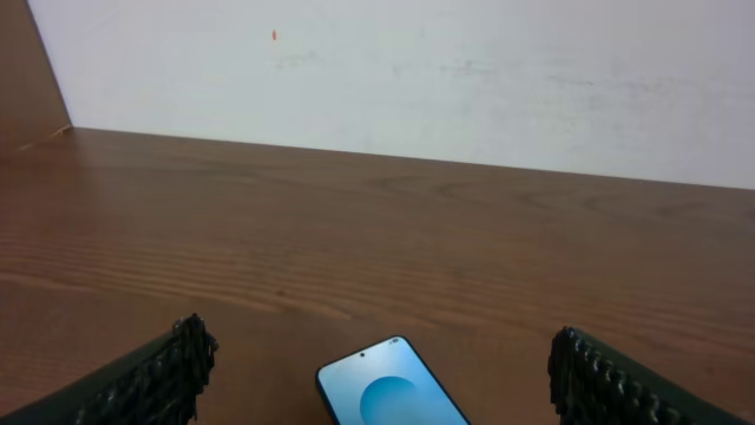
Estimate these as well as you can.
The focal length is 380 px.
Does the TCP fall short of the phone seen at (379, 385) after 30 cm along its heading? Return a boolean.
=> false
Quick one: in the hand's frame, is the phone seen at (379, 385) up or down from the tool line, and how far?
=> down 14.8 cm
